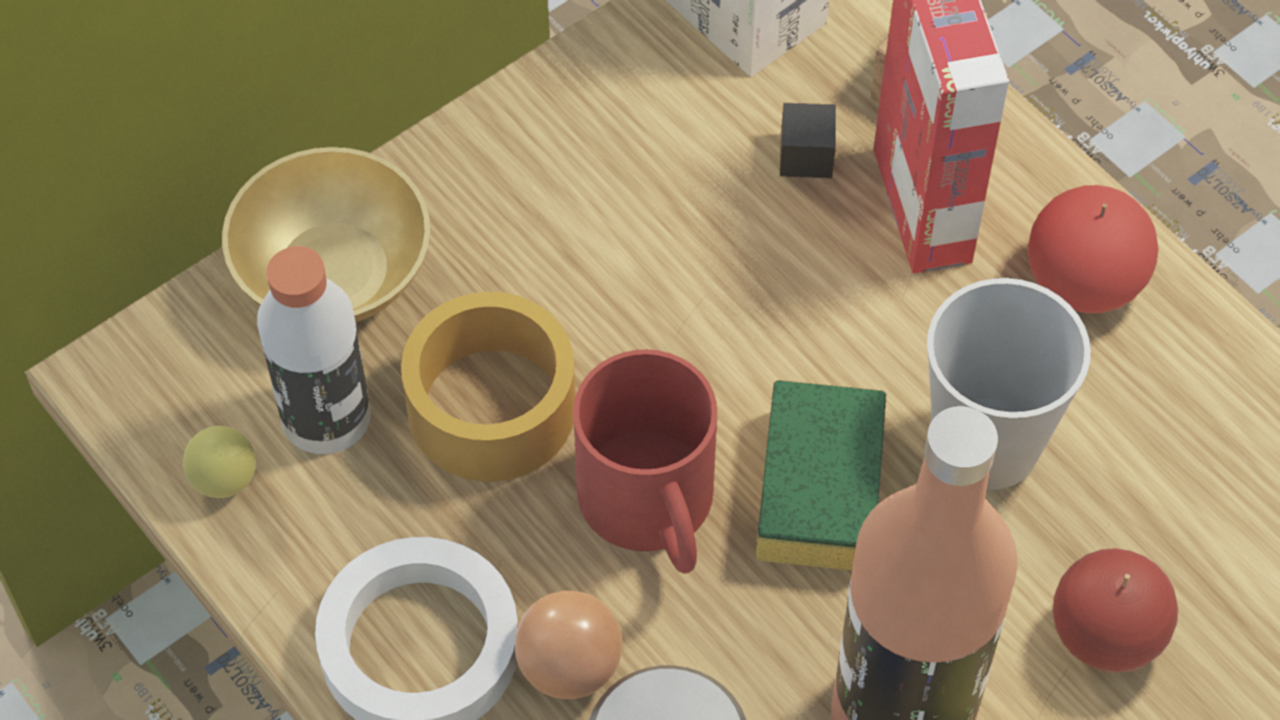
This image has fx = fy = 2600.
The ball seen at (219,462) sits 1.42 m from the camera.
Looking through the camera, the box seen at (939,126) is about 1.40 m away.
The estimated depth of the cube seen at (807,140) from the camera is 1.53 m.
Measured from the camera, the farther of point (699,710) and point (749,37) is point (749,37).
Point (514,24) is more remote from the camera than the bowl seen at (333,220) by 0.60 m.
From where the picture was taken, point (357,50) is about 2.01 m away.
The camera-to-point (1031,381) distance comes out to 1.45 m.
